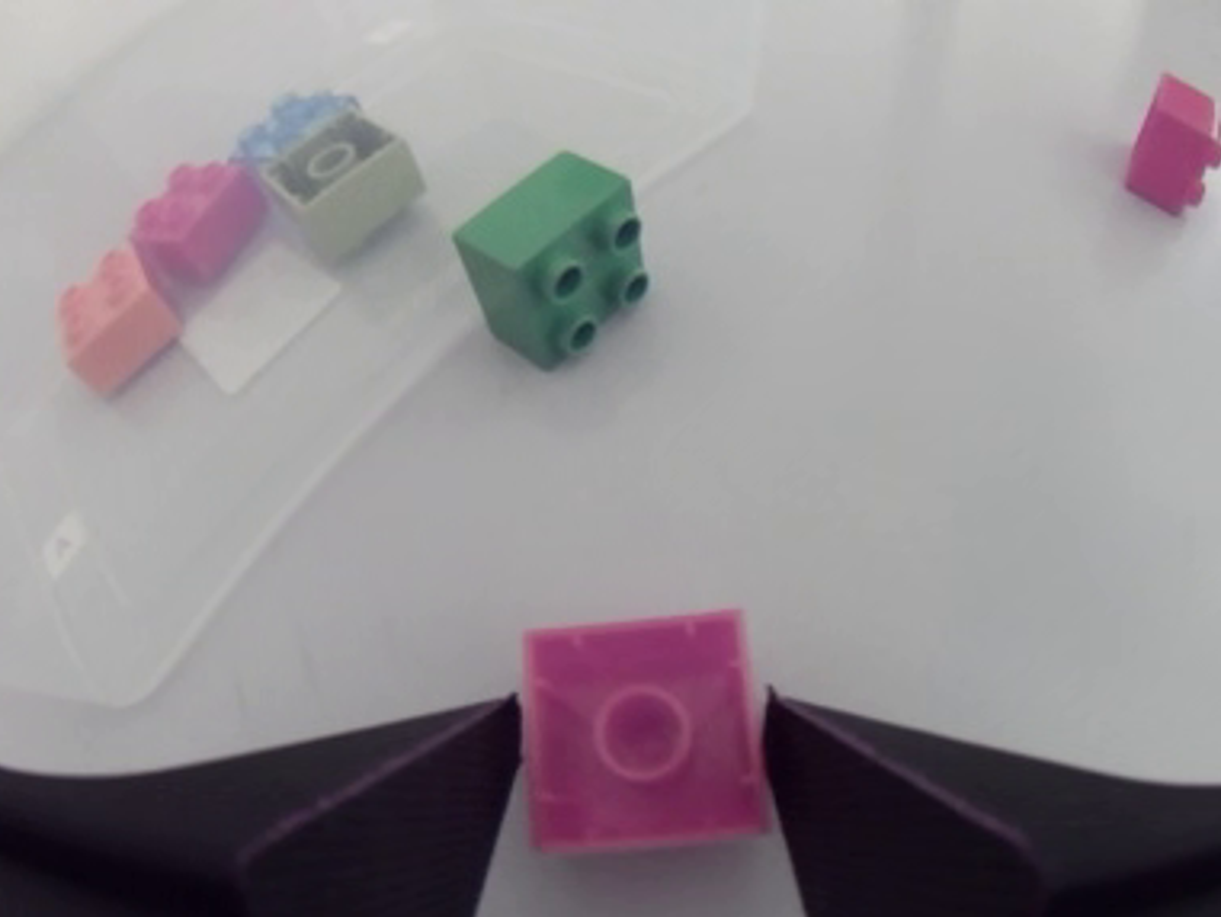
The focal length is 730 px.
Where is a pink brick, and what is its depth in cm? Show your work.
Location: (645, 687)
Edge pixels: (522, 747), (755, 722)
Span in pixels = sqrt((755 - 522)^2 + (747 - 722)^2) = 234 px
Actual span ≈ 3.2 cm
Distance from the camera = focal length * actual span / span in pixels = 730 * 3.2 / 234 = 10.0 cm
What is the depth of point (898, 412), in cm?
13.7
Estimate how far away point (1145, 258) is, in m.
0.150
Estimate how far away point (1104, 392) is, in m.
0.134
